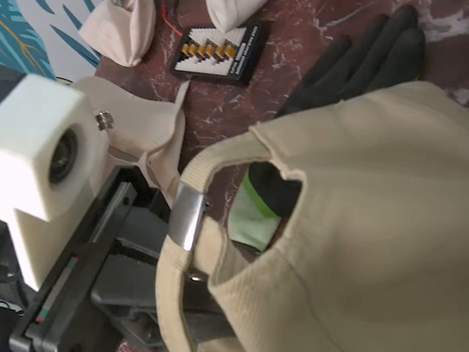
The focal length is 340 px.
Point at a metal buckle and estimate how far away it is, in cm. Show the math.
Location: (189, 200)
Opposite edges: (178, 245), (194, 190)
Apparent span = sqrt((194 - 178)**2 + (245 - 190)**2) = 57 px
Physical span ~ 1.7 cm
Depth = focal length * physical span / apparent span = 340 * 1.7 / 57 = 10.1 cm
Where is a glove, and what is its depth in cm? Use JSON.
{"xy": [350, 71], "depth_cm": 31.0}
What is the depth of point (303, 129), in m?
0.125
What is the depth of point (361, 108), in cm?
13.3
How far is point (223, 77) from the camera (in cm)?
42.0
